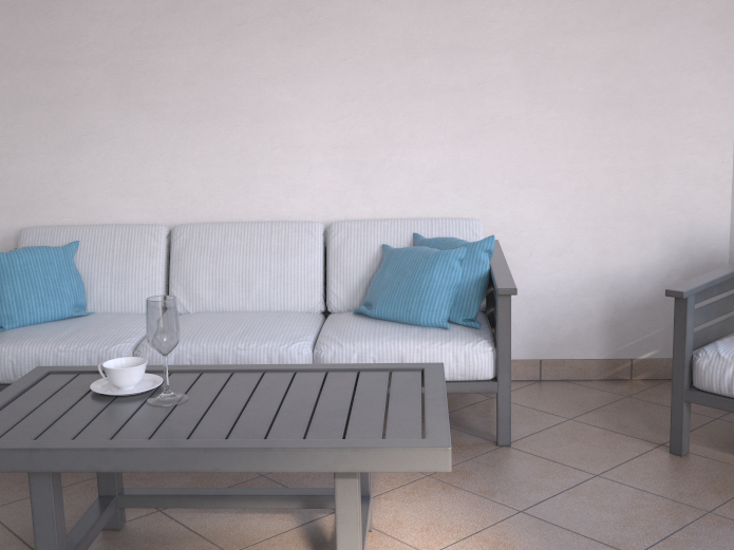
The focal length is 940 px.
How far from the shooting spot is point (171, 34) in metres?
4.03

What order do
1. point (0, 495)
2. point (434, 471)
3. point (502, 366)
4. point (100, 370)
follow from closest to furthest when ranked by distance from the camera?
point (434, 471) < point (100, 370) < point (0, 495) < point (502, 366)

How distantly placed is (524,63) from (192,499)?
7.52 ft

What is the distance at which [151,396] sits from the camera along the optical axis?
2.58 metres

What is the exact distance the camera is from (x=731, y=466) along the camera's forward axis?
320 centimetres

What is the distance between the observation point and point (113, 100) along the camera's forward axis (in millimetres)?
4095

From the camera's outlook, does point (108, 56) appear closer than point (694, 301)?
No

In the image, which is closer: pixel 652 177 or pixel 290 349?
pixel 290 349

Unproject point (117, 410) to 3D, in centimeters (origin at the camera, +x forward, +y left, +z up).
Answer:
(248, 66, -36)

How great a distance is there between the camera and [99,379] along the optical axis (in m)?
2.71

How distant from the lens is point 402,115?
159 inches

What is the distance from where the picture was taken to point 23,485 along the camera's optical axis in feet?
10.4

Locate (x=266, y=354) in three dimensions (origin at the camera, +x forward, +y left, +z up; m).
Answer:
(3.42, 0.37, -0.29)

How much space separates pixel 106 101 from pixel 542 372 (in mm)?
2275

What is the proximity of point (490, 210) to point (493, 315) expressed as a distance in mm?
471

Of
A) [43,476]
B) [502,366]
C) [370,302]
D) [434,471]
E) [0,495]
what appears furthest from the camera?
[370,302]

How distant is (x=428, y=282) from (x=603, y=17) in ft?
4.54

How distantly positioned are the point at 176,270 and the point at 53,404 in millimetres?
1462

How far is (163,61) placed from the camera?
4.05 m

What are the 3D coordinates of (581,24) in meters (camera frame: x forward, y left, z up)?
(3.93, -0.90, 1.05)

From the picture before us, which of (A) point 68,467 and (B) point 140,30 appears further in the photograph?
(B) point 140,30

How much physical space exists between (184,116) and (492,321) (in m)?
1.61

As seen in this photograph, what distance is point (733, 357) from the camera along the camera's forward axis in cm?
312
